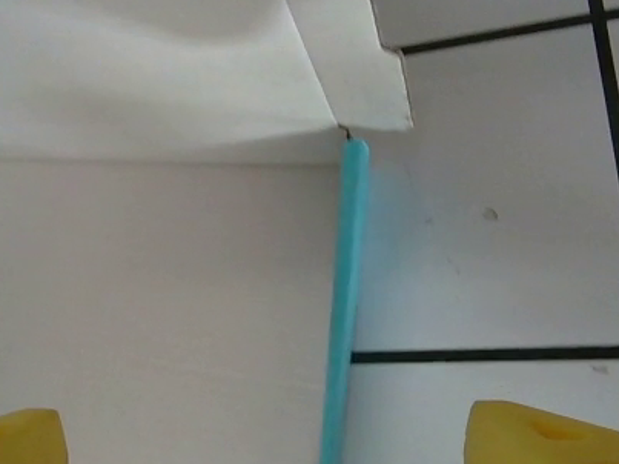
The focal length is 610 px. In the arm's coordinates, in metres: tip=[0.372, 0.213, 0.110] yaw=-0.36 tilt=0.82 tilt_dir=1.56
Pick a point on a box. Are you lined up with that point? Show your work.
Box: at (112, 285)
Where the gripper would land if lowered straight down: (374, 417)
Offset right in the picture ~ -0.092 m
Offset up in the picture ~ 0.046 m
Picture right, in the arm's axes = (cos(yaw), sin(yaw)) = (cos(-0.36), sin(-0.36)) = (0.936, -0.352)
Picture up, in the arm's axes = (-sin(yaw), cos(yaw)) = (0.352, 0.936)
Move = offset right * picture right + offset up * picture up = -0.092 * (0.936, -0.352) + 0.046 * (0.352, 0.936) = (-0.070, 0.075) m
Goal = tip + move = (0.372, 0.213) + (-0.070, 0.075) = (0.302, 0.288) m
Distance to move = sqrt((-0.070)**2 + 0.075**2) = 0.103 m
Lined up (within 0.02 m)? 0.103 >= 0.02, so no
